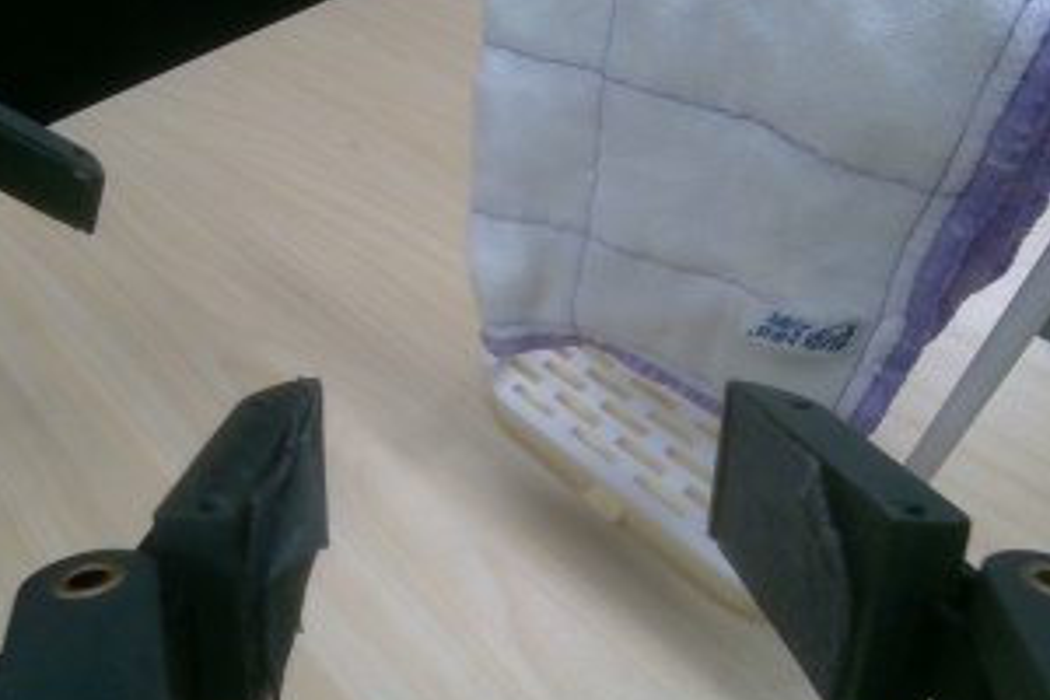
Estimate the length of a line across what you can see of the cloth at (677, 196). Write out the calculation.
Physical size ≈ 13.0 cm
Edge pixels: (474, 196), (1044, 196)
Apparent size = 1044 - 474 = 570 px
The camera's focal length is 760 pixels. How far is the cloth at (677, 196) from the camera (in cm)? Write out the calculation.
Depth = focal length · physical size / apparent size = 760 · 13.0 / 570 = 17.3 cm
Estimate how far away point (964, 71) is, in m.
0.129
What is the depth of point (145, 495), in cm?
31.1
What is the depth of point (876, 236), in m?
0.155
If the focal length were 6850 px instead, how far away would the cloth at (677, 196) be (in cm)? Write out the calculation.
Depth = focal length · physical size / apparent size = 6850 · 13.0 / 570 = 156.2 cm
